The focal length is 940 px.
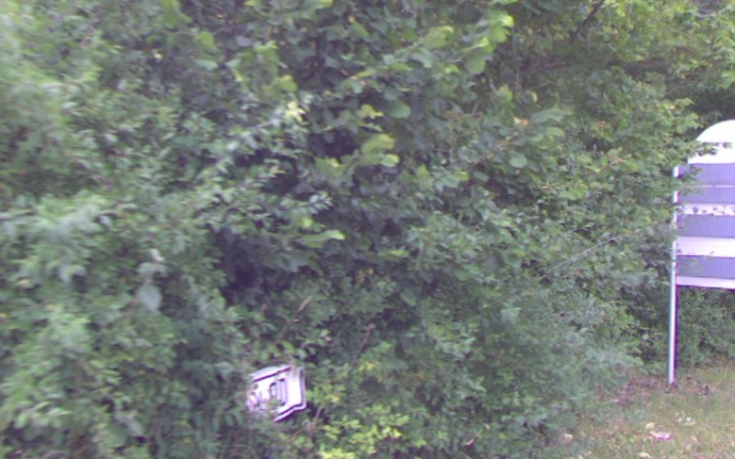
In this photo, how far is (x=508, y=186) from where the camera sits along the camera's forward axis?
5.76 meters

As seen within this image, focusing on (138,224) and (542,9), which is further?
(542,9)

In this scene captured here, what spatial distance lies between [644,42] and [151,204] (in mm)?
4783

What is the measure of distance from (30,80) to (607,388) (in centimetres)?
744

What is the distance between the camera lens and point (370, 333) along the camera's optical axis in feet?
15.8

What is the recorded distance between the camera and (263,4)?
3.96 metres

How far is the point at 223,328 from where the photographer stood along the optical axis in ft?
13.4

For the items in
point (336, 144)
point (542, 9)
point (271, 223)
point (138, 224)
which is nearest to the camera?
point (138, 224)

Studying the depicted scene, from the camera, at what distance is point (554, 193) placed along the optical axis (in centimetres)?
594

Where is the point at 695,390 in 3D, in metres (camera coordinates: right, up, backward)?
(3.02, -1.46, -9.54)

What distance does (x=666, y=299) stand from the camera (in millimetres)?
11508

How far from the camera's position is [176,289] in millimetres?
3745

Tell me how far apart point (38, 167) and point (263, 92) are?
3.37 ft

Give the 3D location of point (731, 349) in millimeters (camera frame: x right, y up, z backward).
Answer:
(4222, -1370, -12114)

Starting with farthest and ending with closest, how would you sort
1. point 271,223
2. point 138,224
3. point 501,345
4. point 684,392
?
point 684,392 > point 501,345 > point 271,223 > point 138,224

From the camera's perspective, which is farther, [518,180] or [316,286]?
[518,180]

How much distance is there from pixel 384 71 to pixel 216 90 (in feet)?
2.51

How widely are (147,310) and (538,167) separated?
11.6 ft

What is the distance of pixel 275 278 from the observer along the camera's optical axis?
4297 mm

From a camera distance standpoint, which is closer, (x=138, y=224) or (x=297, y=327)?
(x=138, y=224)

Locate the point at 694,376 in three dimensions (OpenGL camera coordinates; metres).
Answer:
(3.33, -1.47, -10.59)

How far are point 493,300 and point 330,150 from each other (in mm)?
1138

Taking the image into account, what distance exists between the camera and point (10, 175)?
3175 mm
